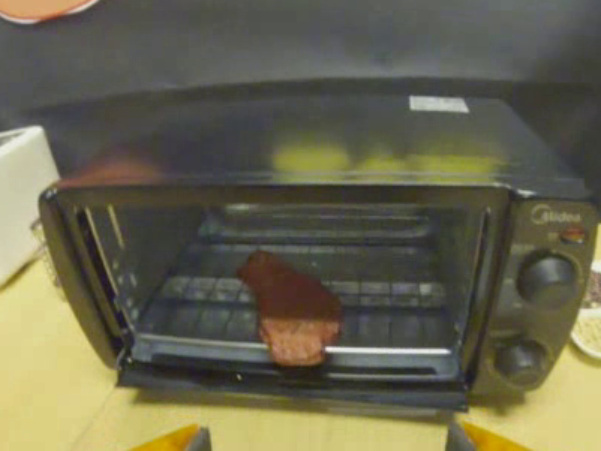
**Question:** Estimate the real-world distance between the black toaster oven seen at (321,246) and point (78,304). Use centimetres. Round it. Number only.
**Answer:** 25

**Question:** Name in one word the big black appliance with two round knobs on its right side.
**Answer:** Oven

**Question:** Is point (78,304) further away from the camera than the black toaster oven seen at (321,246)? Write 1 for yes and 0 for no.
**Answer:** 0

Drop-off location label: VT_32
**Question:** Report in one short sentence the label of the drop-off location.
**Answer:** The drop-off location label is VT_32.

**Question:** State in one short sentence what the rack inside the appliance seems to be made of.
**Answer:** The rack seems to be made of metal wire.

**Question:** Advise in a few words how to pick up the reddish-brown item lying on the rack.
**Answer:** Grip gently around its middle.

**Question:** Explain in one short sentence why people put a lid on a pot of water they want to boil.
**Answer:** A lid traps heat so the water boils faster.

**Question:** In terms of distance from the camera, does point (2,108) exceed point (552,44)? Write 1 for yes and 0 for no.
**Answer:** 1

